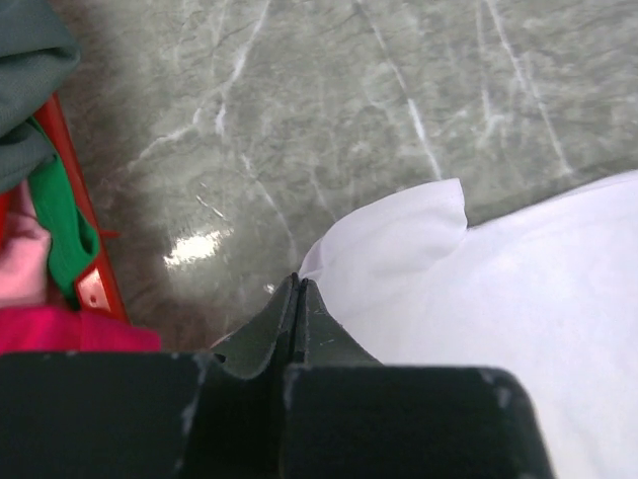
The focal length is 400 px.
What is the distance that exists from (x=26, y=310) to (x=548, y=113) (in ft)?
1.217

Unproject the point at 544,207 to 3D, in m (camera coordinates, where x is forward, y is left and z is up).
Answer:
(0.314, -0.179, 0.026)

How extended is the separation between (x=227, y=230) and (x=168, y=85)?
0.104 m

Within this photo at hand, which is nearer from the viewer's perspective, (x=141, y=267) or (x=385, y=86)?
(x=141, y=267)

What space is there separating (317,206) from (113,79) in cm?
15.8

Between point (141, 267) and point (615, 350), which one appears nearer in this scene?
point (141, 267)

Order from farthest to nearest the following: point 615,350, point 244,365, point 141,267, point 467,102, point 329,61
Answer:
point 615,350, point 467,102, point 329,61, point 141,267, point 244,365

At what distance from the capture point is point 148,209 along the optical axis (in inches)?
10.23

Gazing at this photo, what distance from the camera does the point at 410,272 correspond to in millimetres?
299

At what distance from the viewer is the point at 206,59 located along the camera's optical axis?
268 mm

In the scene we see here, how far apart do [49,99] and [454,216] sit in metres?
0.258

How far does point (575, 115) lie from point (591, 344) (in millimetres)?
190

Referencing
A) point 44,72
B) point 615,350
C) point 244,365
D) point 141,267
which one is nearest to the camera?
point 244,365

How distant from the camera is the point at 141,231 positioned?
0.259 metres

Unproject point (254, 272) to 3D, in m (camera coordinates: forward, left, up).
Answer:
(0.273, 0.044, -0.023)

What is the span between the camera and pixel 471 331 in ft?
1.001

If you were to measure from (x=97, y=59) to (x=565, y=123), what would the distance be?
1.159 ft

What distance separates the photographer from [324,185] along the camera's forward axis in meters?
0.283

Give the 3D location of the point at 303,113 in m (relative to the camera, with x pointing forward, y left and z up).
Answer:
(0.281, 0.011, 0.089)

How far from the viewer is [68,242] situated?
16.8cm

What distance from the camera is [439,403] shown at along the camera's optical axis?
0.102 ft

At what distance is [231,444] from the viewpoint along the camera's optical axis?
0.163ft

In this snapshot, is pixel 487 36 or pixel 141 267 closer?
pixel 141 267
